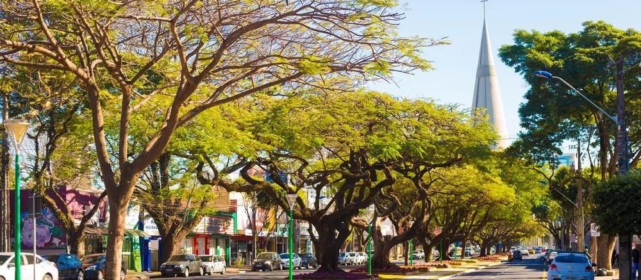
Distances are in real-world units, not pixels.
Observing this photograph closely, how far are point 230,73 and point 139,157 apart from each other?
442 centimetres

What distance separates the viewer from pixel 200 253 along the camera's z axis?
67562 millimetres

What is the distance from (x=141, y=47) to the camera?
22609 millimetres

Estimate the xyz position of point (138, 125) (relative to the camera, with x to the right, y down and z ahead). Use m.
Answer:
(-6.70, -0.54, 30.48)

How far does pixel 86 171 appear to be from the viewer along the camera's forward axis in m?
43.1

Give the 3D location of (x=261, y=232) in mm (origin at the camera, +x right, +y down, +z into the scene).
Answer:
(-5568, 8762, 78812)

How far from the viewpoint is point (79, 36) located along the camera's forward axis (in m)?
19.9

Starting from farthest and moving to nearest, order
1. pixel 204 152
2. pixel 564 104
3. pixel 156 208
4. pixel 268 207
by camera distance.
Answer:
pixel 268 207
pixel 156 208
pixel 564 104
pixel 204 152

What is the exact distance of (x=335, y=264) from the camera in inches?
1522

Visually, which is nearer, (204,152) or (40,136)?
(204,152)

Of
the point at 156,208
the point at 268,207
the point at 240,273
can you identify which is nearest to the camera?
the point at 156,208

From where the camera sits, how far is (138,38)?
21.9 m

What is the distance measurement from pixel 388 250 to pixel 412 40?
103ft

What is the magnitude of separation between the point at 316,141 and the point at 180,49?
14.0 m

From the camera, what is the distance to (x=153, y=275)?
50.1 meters

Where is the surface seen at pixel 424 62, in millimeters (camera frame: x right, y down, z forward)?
(2529, -1883, 20156)

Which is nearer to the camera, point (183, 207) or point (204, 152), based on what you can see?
point (204, 152)

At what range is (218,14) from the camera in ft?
61.2

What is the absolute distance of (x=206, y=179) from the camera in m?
33.1

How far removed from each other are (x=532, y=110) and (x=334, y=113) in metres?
11.6

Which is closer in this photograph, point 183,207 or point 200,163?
point 200,163

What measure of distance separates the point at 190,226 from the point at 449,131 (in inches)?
787

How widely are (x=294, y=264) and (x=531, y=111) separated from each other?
2874cm
